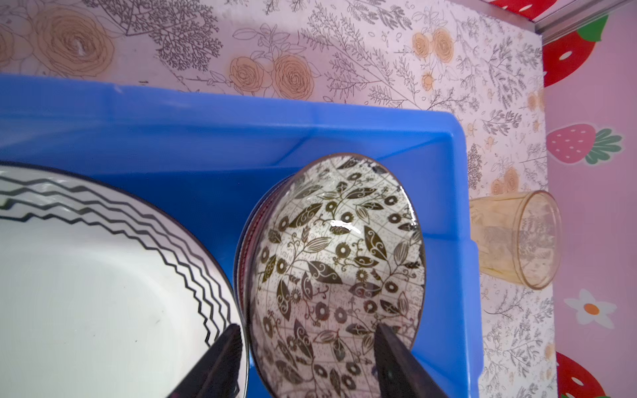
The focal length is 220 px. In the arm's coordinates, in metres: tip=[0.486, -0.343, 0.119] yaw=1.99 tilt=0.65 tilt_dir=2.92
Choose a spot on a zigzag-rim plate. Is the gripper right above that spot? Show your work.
Zigzag-rim plate: pixel (86, 275)
Where the gripper would land: (278, 304)
Gap right in the image ≈ -0.100 m
Gap up in the image ≈ 0.017 m
Image right, in the arm's axes = (cos(yaw), sin(yaw)) = (cos(1.99), sin(1.99)) = (-0.407, 0.913)
Image up, in the arm's axes = (-sin(yaw), cos(yaw)) = (-0.913, -0.407)
Move = gap right × image right + gap up × image up = -0.100 × (-0.407, 0.913) + 0.017 × (-0.913, -0.407) = (0.025, -0.098) m
Goal = tip + move = (0.486, -0.343) + (0.025, -0.098) = (0.511, -0.441) m
Distance to move = √(0.025² + (-0.098)²) = 0.101 m
Lined up (within 0.02 m)? 0.101 ≥ 0.02, so no
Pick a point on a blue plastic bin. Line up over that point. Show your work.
Blue plastic bin: pixel (206, 127)
Where the gripper would land: (278, 304)
Gap right in the image ≈ -0.040 m
Gap up in the image ≈ 0.080 m
Image right, in the arm's axes = (cos(yaw), sin(yaw)) = (cos(1.99), sin(1.99)) = (-0.407, 0.913)
Image up, in the arm's axes = (-sin(yaw), cos(yaw)) = (-0.913, -0.407)
Move = gap right × image right + gap up × image up = -0.040 × (-0.407, 0.913) + 0.080 × (-0.913, -0.407) = (-0.057, -0.069) m
Goal = tip + move = (0.486, -0.343) + (-0.057, -0.069) = (0.429, -0.412) m
Distance to move = √((-0.057)² + (-0.069)²) = 0.089 m
Already lined up (within 0.02 m)? 0.089 ≥ 0.02, so no
